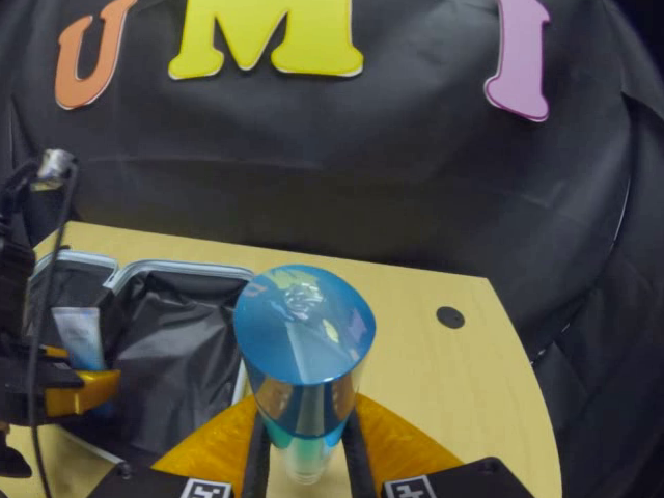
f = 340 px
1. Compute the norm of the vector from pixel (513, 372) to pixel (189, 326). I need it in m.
Roughly 0.485m.
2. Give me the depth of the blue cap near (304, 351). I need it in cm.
Roughly 7.5cm.
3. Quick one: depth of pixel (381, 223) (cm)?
Roughly 65.2cm.
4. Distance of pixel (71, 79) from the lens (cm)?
Roughly 45.6cm.
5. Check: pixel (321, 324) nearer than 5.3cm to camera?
Nope.
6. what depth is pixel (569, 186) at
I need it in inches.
Roughly 23.1in.
